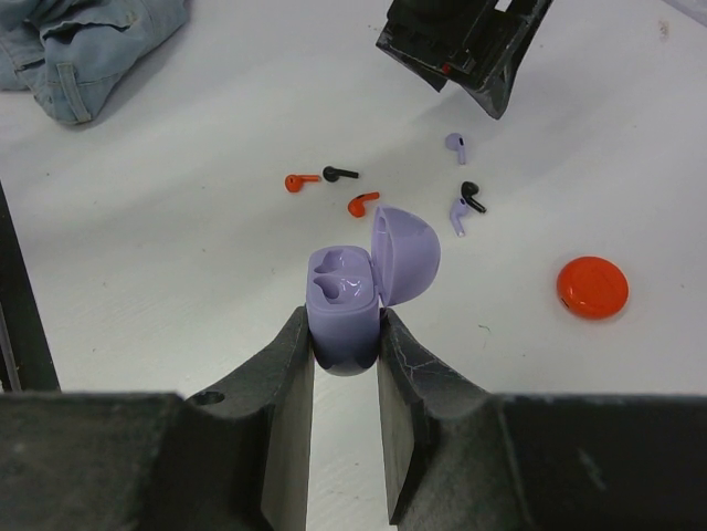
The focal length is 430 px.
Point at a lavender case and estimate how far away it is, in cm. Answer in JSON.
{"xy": [347, 279], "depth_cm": 12.3}
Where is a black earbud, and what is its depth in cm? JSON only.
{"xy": [470, 188], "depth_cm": 37.5}
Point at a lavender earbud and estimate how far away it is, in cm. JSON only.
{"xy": [455, 141], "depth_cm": 39.7}
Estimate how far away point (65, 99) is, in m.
0.434
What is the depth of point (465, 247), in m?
0.359
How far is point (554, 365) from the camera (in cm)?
31.2
